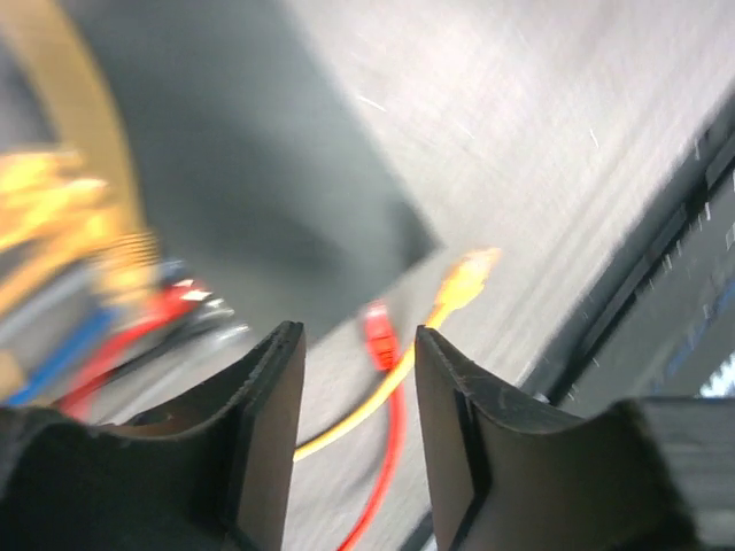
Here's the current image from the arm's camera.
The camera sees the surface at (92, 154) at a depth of 173 mm.
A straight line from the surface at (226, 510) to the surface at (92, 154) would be 159 mm long.
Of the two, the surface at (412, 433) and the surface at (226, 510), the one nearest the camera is the surface at (226, 510).
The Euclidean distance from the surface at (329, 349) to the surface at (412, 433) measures 85 mm.
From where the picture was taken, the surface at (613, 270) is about 283 mm away.
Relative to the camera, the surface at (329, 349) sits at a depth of 252 mm.
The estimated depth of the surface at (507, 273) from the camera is 262 mm.
